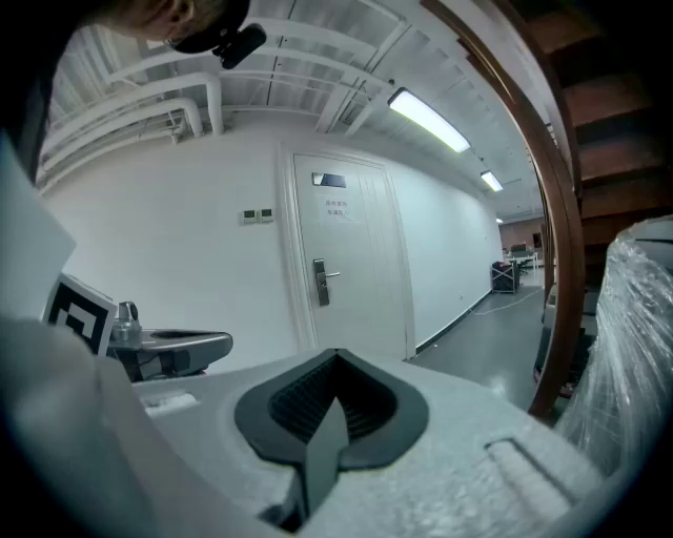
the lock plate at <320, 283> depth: 109.3 cm
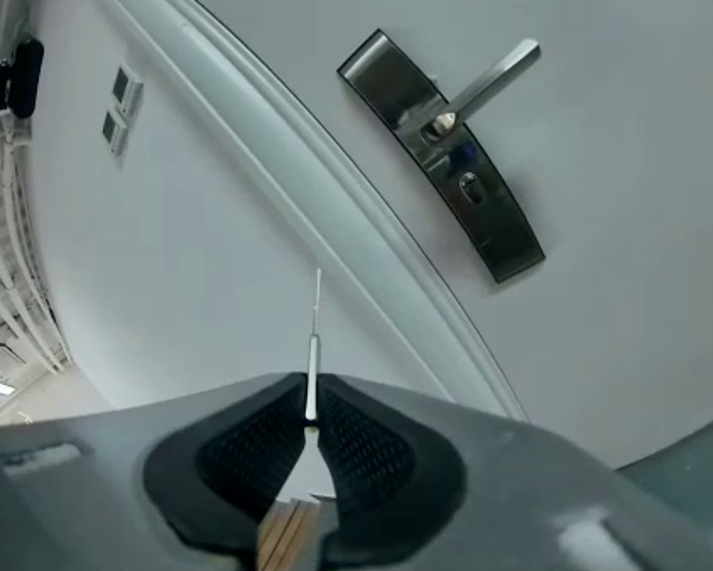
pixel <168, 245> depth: 45.4 cm
